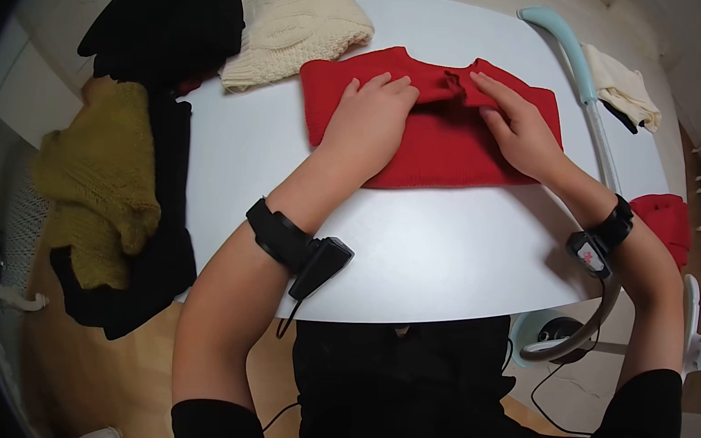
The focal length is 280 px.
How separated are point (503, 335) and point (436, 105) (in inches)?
17.39

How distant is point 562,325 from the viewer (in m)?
0.76

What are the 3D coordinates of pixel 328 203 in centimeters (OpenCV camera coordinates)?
(-2.0, -1.4, 24.6)

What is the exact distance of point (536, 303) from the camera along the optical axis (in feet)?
0.92

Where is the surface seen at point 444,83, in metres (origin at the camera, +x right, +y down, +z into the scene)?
(0.119, -0.177, 0.314)

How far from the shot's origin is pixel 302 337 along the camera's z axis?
18.56 inches

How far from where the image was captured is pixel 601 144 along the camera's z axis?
312mm

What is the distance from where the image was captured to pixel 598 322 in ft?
0.91

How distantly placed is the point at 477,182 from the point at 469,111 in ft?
0.36

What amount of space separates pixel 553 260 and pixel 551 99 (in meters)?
0.26

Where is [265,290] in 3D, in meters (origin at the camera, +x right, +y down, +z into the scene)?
(-0.081, 0.067, 0.246)

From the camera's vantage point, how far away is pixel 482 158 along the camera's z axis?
302mm

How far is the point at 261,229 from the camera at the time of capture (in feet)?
0.78

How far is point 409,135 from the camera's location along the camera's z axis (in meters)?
0.32

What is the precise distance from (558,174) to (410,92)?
18.9 centimetres

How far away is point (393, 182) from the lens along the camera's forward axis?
299 mm

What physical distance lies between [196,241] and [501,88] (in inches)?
16.41
